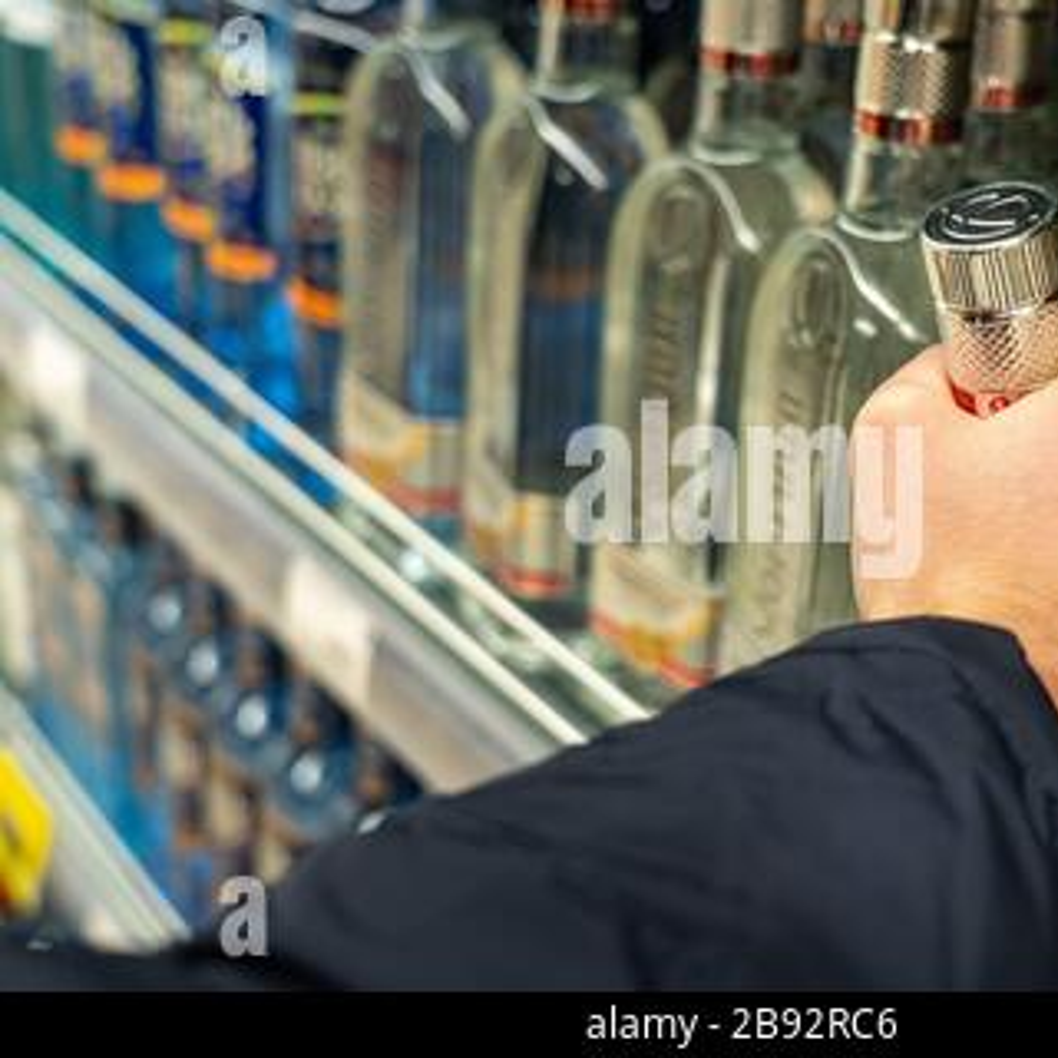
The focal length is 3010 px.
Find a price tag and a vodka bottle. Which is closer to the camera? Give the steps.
Price tag: pixel (328, 626), depth ≈ 124.0 cm
Vodka bottle: pixel (986, 375), depth ≈ 82.1 cm
Depths: 82.1 < 124.0
Closer to the camera: vodka bottle
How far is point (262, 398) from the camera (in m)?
1.38
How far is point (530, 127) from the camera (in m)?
1.17
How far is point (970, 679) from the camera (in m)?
0.76
